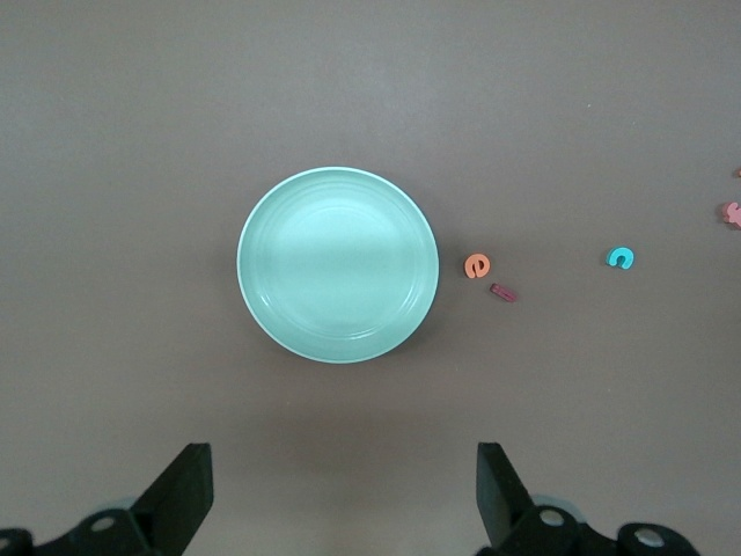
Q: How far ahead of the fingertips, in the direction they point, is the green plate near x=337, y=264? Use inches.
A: Around 12 inches to go.
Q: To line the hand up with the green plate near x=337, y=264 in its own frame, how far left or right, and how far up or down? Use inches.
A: Shift 1 inch left and 2 inches up.
